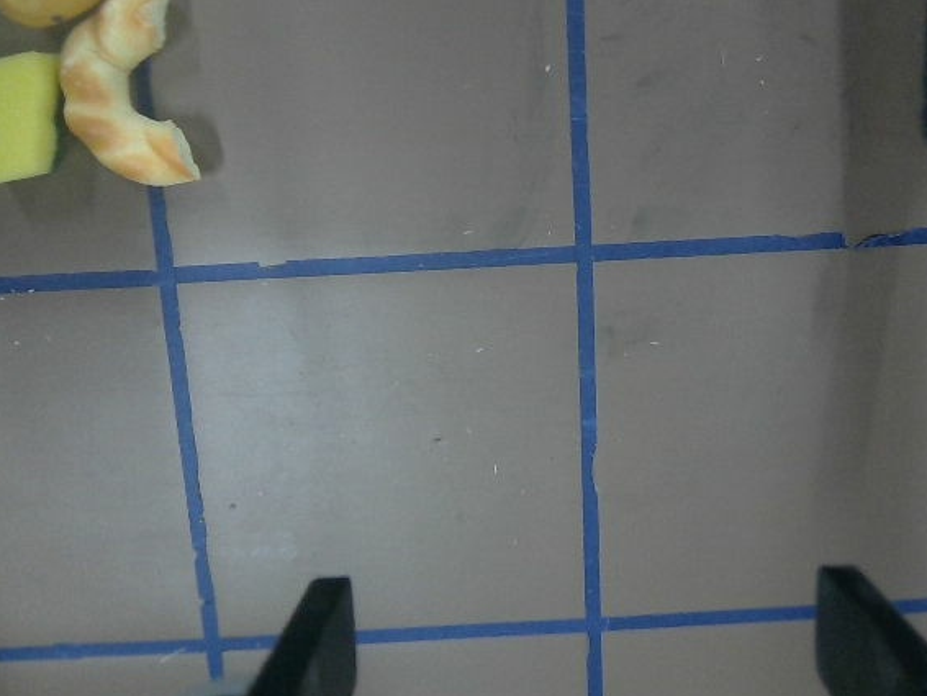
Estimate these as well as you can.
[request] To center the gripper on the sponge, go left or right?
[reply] left
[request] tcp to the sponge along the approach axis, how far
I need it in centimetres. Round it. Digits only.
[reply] 26
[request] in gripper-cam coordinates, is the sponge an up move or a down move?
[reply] up
